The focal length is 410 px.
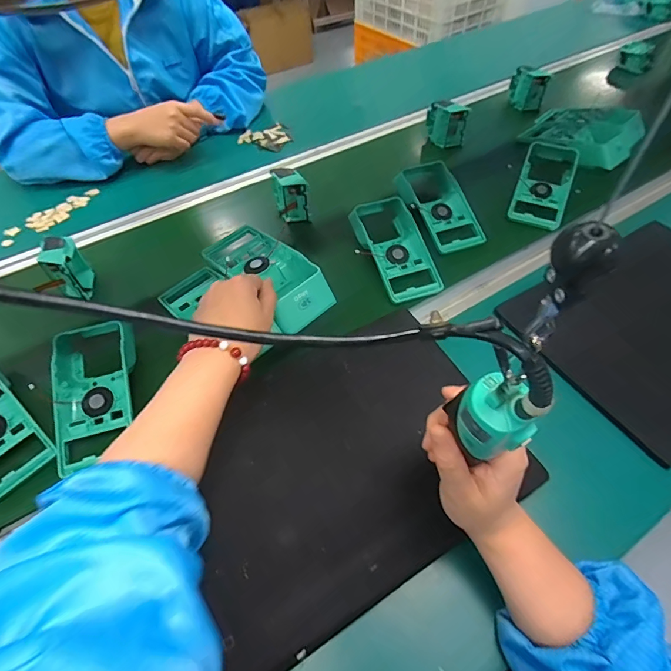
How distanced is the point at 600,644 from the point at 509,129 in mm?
989

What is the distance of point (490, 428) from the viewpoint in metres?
0.237

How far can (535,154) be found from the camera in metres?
0.749

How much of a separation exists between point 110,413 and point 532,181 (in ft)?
2.391

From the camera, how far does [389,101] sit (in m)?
1.956

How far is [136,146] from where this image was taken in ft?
2.478

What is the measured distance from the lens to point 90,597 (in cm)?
20.0

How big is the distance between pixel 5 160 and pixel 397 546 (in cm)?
89.5

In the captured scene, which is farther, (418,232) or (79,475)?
(418,232)

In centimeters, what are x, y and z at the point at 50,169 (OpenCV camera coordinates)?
(-51.4, -30.0, 73.2)

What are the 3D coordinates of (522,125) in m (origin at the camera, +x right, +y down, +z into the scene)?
(0.420, -0.474, 0.923)

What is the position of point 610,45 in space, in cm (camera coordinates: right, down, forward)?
(79.9, -84.2, 118.7)

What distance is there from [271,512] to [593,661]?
26.5 cm

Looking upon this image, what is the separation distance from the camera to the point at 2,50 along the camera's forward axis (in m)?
0.678

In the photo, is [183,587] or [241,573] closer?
[183,587]

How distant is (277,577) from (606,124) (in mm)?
918

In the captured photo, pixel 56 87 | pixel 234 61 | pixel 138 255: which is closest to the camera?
pixel 56 87

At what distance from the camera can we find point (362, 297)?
0.599 m

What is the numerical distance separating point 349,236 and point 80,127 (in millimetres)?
514

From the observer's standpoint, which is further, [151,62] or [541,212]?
[151,62]

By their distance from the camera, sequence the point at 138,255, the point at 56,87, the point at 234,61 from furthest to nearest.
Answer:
the point at 138,255 > the point at 234,61 > the point at 56,87

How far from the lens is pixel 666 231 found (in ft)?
2.116

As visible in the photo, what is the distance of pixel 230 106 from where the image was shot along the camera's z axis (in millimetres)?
830
